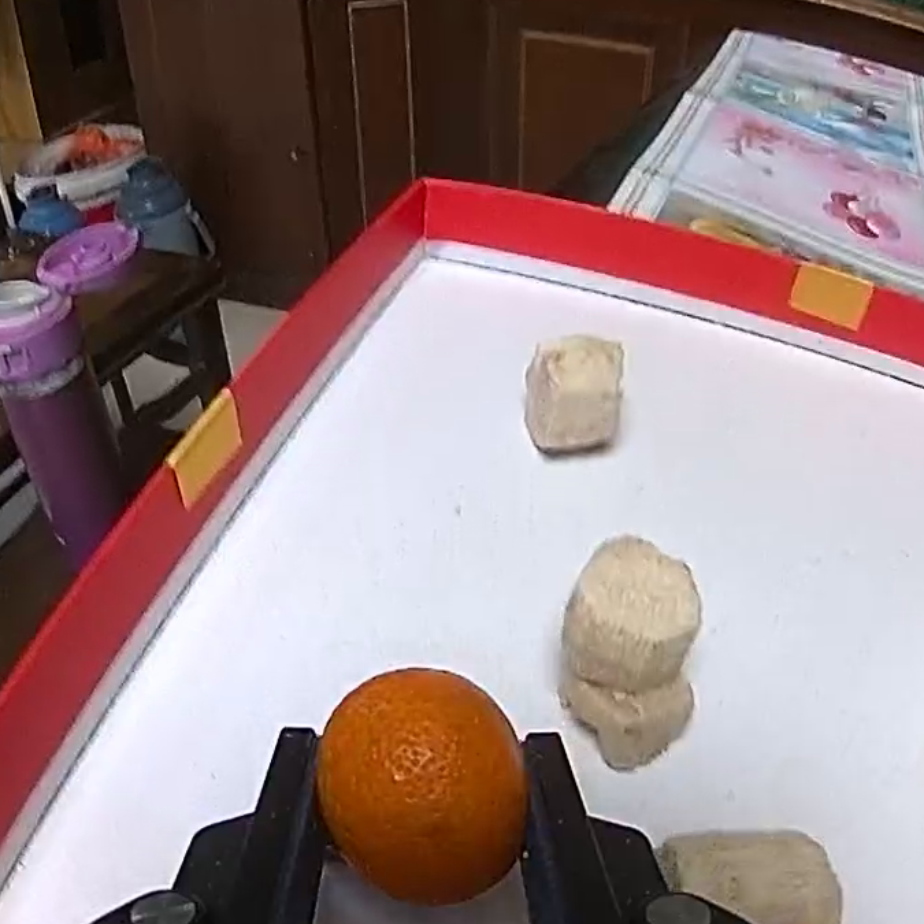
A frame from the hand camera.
To fit around the small orange fruit at (418,761), the fingers should spread 1 inch.
A straight line from the red-rimmed white tray at (357,515) to the small orange fruit at (418,761) would be 4 inches long.
Looking at the small orange fruit at (418,761) and the red-rimmed white tray, the camera sits closer to the small orange fruit.
